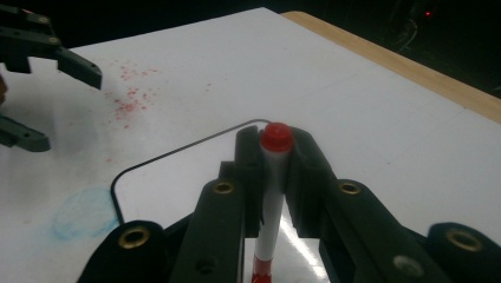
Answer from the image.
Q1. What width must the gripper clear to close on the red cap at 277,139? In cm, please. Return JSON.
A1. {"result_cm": 1.1}

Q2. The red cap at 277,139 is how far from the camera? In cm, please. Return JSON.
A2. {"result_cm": 8.8}

